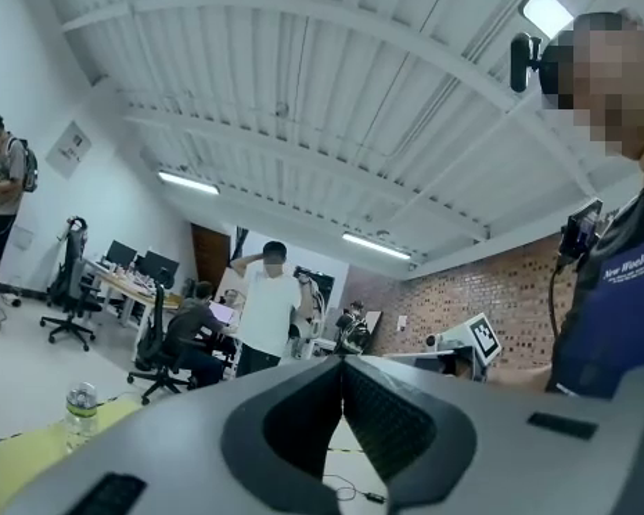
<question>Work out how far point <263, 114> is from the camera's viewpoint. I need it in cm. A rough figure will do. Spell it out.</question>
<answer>one hundred ninety-one centimetres</answer>
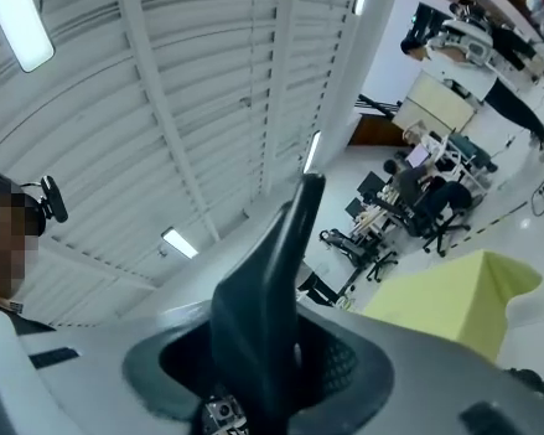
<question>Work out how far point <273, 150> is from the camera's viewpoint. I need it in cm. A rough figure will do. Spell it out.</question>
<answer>three hundred twenty-two centimetres</answer>
